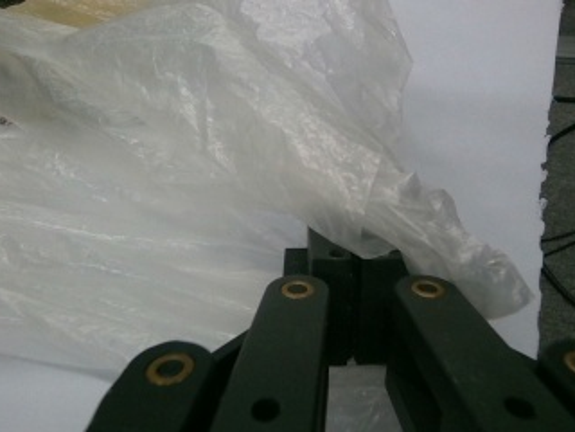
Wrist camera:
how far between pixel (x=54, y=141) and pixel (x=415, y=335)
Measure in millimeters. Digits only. 177
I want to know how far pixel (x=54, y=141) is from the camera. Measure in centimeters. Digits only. 17.9
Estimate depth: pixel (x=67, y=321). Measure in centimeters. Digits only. 14.9
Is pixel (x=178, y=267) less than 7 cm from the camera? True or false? False
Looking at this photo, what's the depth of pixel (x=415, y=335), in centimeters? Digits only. 6.3
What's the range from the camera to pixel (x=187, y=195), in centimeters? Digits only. 15.7
